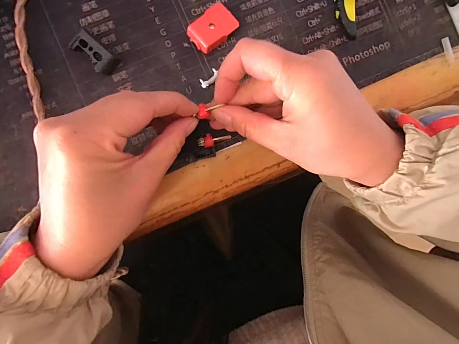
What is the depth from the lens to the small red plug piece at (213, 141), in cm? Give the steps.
Edge pixels: (197, 142), (232, 136)
Actual size parallel to the image plane ~ 3.0 cm
Size in the image = sqrt((232 - 197)**2 + (142 - 136)**2) = 36 px
Focal length ~ 280 px
Depth = focal length * actual size / size in the image = 280 * 3.0 / 36 = 23.3 cm
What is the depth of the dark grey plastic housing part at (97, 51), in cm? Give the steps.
Edge pixels: (74, 36), (114, 70)
Actual size parallel to the image plane ~ 4.5 cm
Size in the image = sqrt((114 - 74)**2 + (70 - 36)**2) = 52 px
Depth = focal length * actual size / size in the image = 280 * 4.5 / 52 = 24.2 cm
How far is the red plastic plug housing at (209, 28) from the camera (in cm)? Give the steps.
Edge pixels: (194, 44), (231, 12)
Actual size parallel to the image plane ~ 4.3 cm
Size in the image = sqrt((231 - 194)**2 + (44 - 12)**2) = 49 px
Depth = focal length * actual size / size in the image = 280 * 4.3 / 49 = 24.6 cm
